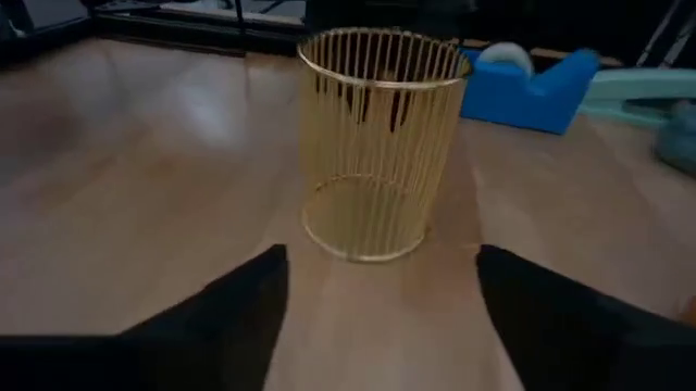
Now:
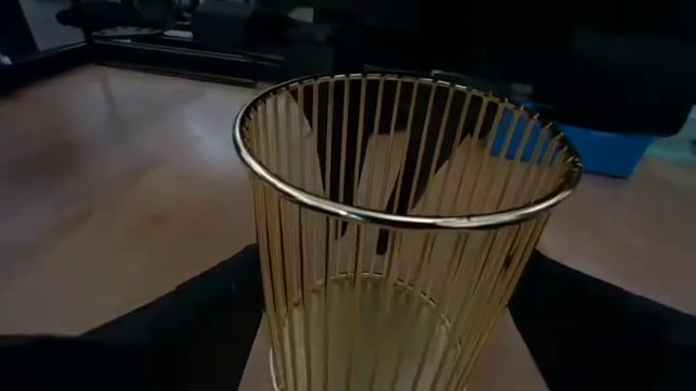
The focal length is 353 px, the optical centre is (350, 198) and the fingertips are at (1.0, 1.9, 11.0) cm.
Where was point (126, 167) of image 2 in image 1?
[132, 129]
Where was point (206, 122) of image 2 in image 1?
[201, 90]
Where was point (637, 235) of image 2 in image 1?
[557, 178]
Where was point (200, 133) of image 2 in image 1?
[196, 99]
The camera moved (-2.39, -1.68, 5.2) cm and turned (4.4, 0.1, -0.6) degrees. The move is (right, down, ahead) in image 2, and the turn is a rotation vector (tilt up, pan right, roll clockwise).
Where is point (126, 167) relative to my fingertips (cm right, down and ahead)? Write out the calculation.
Same point in image 1: (132, 129)
Lens distortion: small, but the point shifts too little to triangulate reliably
Estimated depth: about 25.1 cm
Right of the camera: about -16.1 cm
Down from the camera: about -2.2 cm
Offset = (right, down, depth) - fingertips = (-16.1, -2.2, 25.1) - (1.0, 1.9, 11.0) = (-17.1, -4.1, 14.1) cm
Is that point where the fingertips would close? no
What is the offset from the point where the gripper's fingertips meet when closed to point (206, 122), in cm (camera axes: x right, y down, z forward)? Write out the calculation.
Same point in image 1: (201, 90)
Lens distortion: small
Corrected for the turn = (201, 90) rotated by (-4.4, -0.1, 0.6) degrees = (204, 117)
Shift in y = 117 - 122 = -5 px, too small to triangulate
Estimated depth: about 31.8 cm
Right of the camera: about -13.1 cm
Down from the camera: about -7.0 cm
Offset = (right, down, depth) - fingertips = (-13.1, -7.0, 31.8) - (1.0, 1.9, 11.0) = (-14.1, -8.9, 20.8) cm
Is that point where the fingertips would close? no
